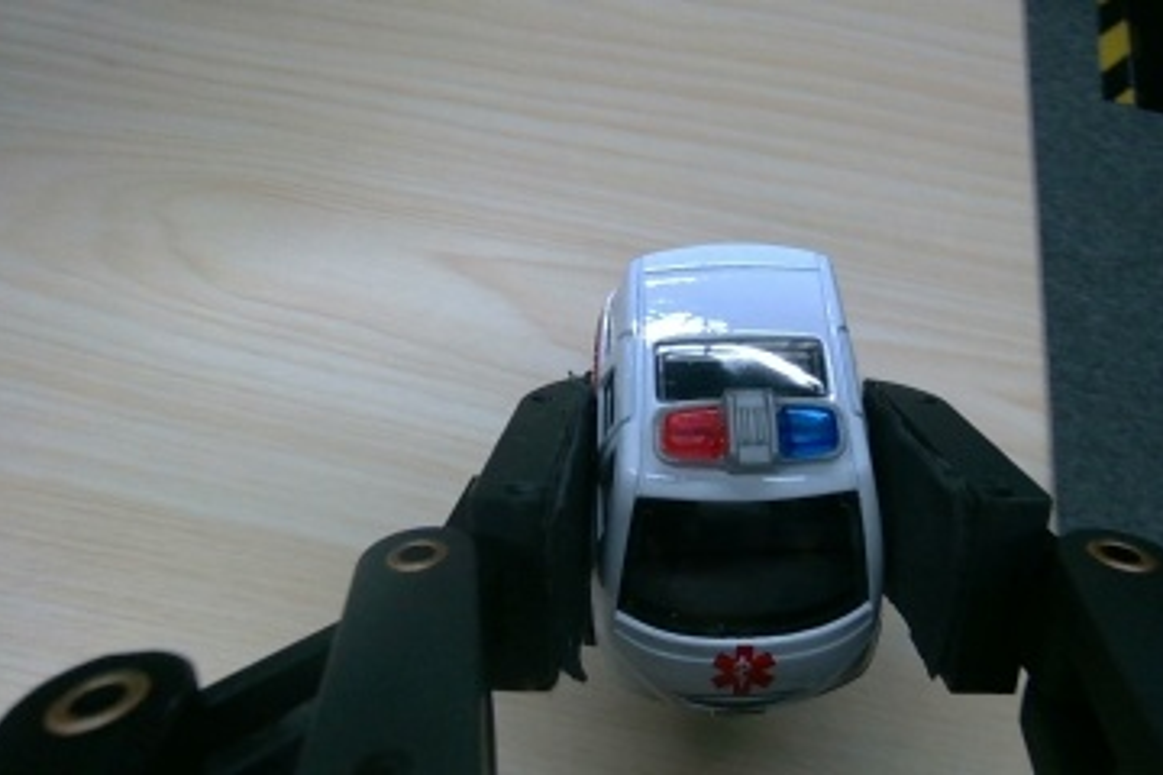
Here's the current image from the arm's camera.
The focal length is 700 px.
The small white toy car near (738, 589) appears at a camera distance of 8.0 centimeters.
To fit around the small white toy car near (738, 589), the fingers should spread 3.1 centimeters.
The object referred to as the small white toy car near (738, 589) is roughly 5.7 centimeters long.
